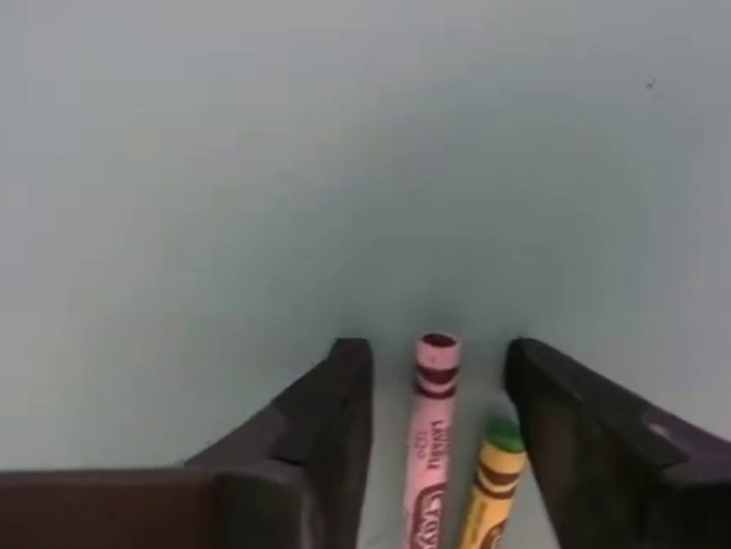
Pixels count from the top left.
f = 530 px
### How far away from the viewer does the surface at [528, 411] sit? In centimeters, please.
9.5 centimeters.

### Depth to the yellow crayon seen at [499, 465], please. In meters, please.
0.102 meters.

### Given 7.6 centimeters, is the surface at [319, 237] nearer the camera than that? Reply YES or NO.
NO.

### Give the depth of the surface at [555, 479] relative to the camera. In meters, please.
0.085 meters.

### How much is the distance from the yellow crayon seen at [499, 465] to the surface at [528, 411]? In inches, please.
0.6 inches.

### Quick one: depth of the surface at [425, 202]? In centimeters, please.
10.2 centimeters.

